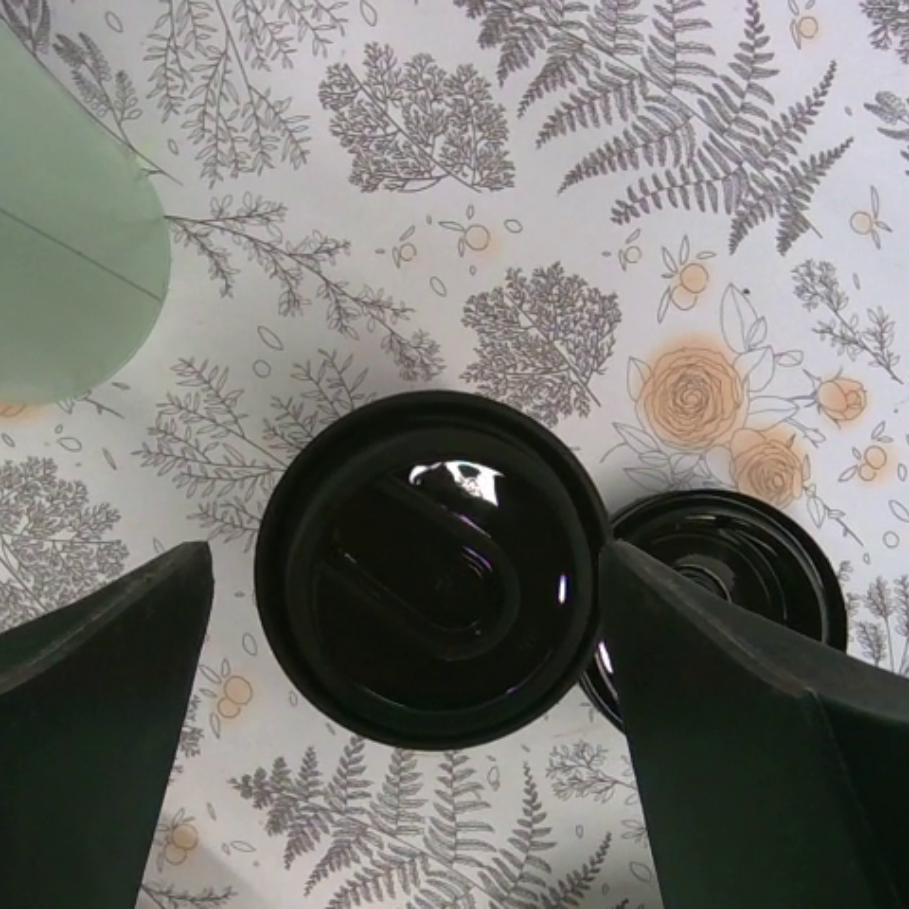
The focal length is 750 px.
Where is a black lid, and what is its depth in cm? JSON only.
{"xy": [432, 538], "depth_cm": 17.1}
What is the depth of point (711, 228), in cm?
27.2
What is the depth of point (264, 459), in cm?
27.1
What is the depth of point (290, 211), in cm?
26.6
